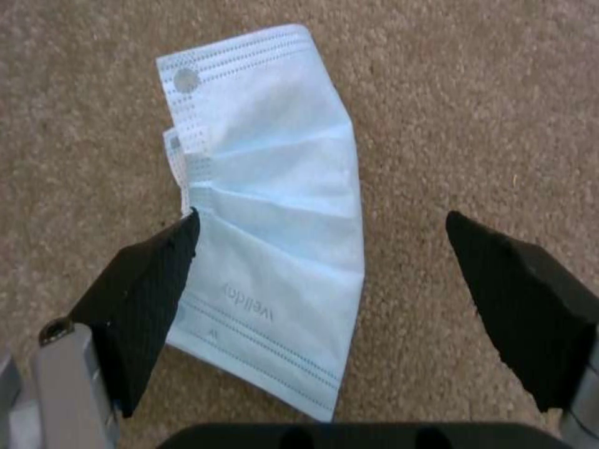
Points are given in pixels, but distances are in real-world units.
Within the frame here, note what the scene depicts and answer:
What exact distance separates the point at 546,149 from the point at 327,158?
0.119 meters

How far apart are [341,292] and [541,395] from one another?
7.1 centimetres

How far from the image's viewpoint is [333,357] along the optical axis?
128 millimetres

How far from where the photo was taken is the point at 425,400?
0.438 ft

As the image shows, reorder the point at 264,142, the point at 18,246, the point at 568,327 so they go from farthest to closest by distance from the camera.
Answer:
the point at 18,246, the point at 264,142, the point at 568,327

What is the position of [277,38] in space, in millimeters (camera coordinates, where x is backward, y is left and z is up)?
(-123, 10, 56)

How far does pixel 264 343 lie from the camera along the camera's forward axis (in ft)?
0.419

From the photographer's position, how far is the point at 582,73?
0.544 ft

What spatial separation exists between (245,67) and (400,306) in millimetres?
104

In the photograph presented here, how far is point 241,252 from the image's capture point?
0.129 metres

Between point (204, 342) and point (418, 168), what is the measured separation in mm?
120

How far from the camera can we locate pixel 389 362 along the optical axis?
0.446 ft

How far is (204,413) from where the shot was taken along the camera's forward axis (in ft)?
0.433

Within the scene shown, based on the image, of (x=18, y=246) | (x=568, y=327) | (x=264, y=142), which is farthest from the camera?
(x=18, y=246)

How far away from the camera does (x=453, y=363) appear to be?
13.7 cm

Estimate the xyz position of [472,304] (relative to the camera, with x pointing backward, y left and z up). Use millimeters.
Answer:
(-141, -81, -29)

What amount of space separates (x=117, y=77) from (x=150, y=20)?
0.032 meters

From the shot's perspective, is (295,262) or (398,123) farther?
(398,123)

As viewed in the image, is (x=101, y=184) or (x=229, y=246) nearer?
(x=229, y=246)

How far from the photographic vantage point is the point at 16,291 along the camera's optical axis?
5.60 inches

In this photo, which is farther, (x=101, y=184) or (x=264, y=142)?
(x=101, y=184)

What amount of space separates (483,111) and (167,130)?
6.63 inches

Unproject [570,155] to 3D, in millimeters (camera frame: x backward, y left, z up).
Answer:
(-156, -141, 26)
